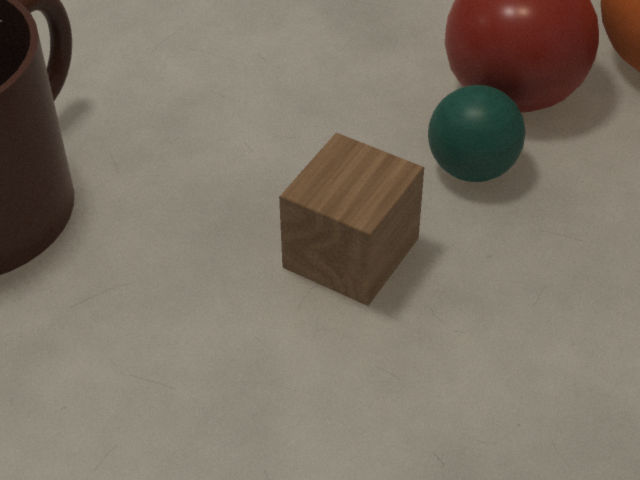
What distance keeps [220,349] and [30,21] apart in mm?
151

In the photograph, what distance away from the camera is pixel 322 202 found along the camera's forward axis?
453 mm

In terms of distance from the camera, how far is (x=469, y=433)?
1.411 ft

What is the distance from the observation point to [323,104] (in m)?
0.559

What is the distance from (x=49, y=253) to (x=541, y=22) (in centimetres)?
23.6

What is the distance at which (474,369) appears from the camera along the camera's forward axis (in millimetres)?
450

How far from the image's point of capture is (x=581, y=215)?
50.7 centimetres

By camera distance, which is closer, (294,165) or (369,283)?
(369,283)

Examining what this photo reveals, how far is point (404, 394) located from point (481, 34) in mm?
171

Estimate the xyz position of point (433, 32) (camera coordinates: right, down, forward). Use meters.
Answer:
(0.059, -0.107, 0.598)

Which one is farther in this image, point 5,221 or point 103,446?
point 5,221

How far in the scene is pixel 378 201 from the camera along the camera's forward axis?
0.453m

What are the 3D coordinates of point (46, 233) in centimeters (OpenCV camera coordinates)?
(-11.6, -0.3, 49.1)

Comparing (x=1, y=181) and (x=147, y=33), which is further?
(x=147, y=33)

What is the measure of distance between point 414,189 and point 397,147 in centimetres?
7.5

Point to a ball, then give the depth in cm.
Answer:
(476, 133), 49.1 cm

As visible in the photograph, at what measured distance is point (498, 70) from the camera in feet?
1.690

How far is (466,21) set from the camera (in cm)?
52.0
